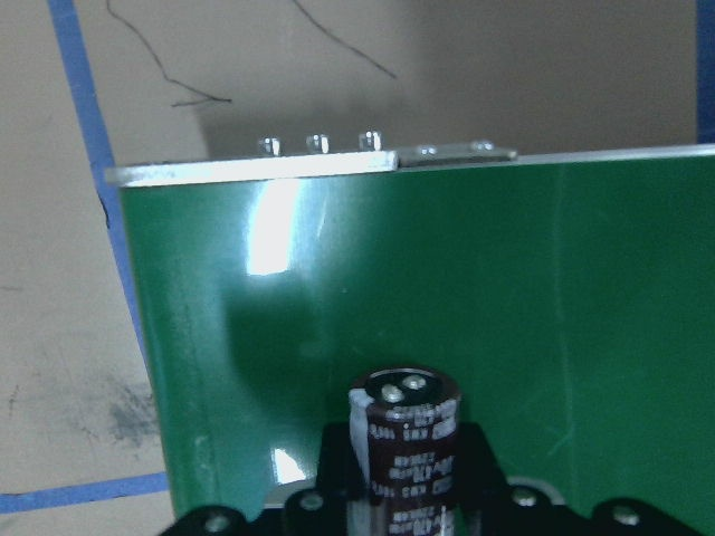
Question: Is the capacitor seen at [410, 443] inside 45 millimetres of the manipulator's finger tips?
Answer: yes

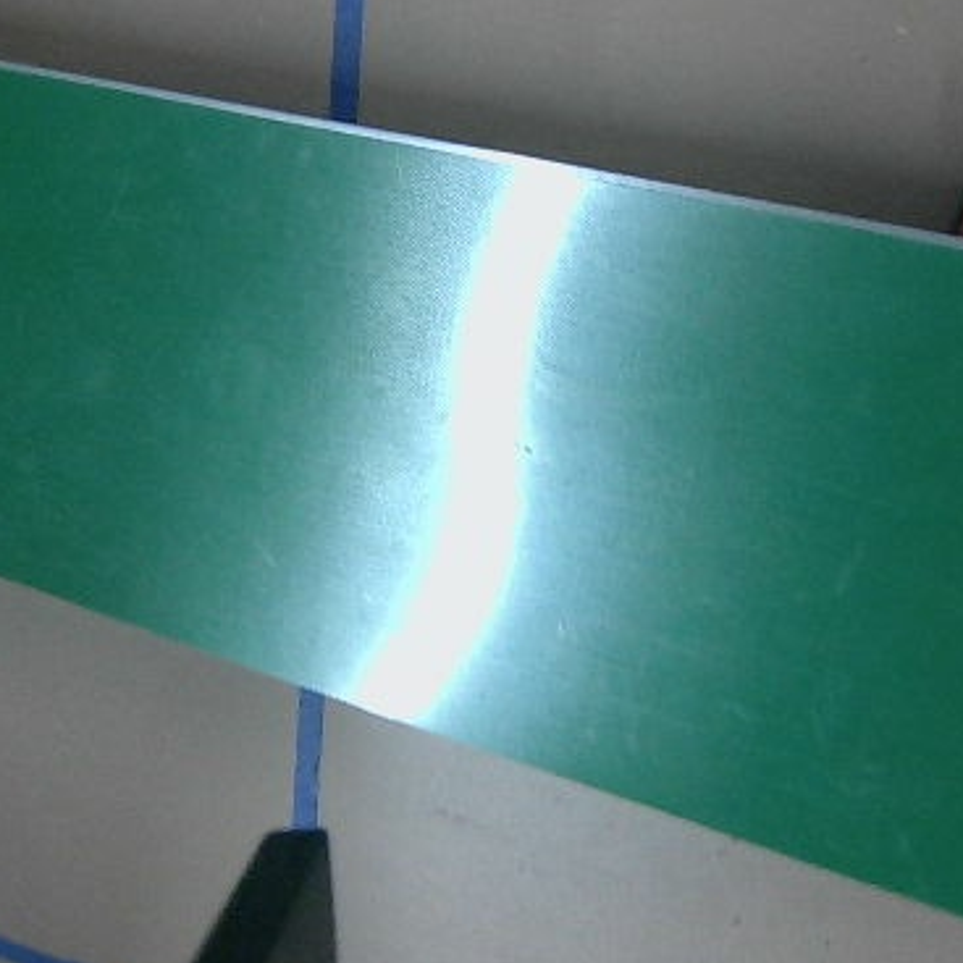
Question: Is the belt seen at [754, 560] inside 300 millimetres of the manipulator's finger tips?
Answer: yes

